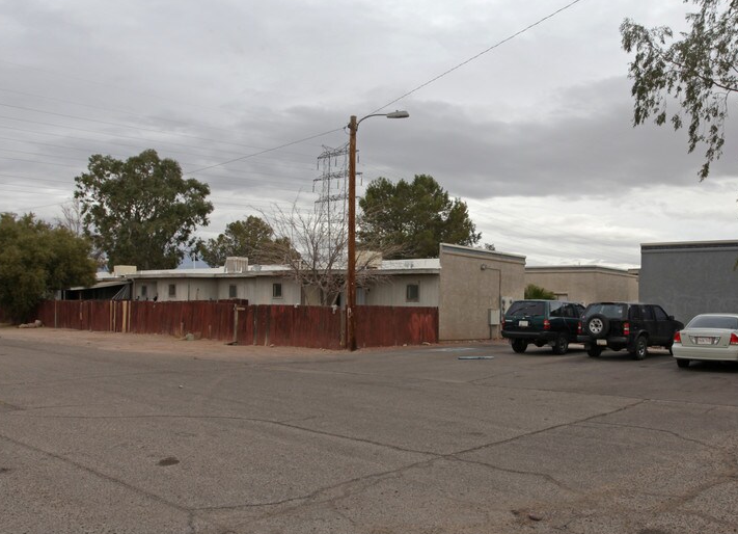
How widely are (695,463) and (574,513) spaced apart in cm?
245

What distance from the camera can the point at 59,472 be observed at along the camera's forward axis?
276 inches

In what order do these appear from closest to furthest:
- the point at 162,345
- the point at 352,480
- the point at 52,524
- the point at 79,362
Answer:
the point at 52,524
the point at 352,480
the point at 79,362
the point at 162,345

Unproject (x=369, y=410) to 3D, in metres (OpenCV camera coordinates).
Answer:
(0.00, 2.21, 10.90)

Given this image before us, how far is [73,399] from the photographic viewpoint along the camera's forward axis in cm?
1179

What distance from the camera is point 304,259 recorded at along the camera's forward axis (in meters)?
36.6

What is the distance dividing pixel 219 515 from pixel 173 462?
193 centimetres

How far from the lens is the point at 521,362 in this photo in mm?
19885

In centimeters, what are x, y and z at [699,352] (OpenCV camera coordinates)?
(817, 212, 1709)

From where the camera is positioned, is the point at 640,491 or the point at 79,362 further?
the point at 79,362

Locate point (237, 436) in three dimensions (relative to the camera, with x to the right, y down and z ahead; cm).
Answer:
(-160, 207, 875)

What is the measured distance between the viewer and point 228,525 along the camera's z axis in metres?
5.39

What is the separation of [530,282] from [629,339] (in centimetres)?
2611

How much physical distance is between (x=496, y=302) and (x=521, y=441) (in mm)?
25974

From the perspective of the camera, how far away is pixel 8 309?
4368 centimetres

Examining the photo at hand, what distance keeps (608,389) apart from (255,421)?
7.45 meters

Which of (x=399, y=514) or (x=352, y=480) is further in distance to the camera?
(x=352, y=480)

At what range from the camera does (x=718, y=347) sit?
1686 cm

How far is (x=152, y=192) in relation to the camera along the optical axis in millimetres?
63381

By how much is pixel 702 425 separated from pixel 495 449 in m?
3.54

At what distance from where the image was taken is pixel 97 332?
36.4m

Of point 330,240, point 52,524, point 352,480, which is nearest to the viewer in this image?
point 52,524

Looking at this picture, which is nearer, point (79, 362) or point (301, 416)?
point (301, 416)
